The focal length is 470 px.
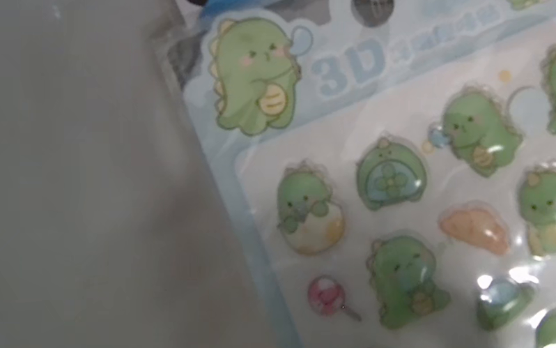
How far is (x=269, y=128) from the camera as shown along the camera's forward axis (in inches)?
3.92

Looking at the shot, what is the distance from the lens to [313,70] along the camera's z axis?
0.098m

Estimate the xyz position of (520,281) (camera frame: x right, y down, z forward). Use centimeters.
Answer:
(4.9, 2.0, 8.8)

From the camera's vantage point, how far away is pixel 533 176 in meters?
0.090

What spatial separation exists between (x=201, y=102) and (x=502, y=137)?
6.3 centimetres

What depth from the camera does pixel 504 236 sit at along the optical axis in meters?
0.091

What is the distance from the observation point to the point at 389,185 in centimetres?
9.6

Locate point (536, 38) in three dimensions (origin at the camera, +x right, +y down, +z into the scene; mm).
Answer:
(55, -27, 89)

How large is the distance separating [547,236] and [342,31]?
0.058m

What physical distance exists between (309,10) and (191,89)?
2.9 centimetres

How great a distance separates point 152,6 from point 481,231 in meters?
0.082

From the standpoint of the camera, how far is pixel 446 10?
0.092m

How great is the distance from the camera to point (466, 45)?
0.301 ft

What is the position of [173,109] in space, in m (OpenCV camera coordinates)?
(-0.021, -0.013, 0.107)

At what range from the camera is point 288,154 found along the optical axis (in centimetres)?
9.9

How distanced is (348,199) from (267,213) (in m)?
0.017

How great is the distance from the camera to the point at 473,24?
9.1cm
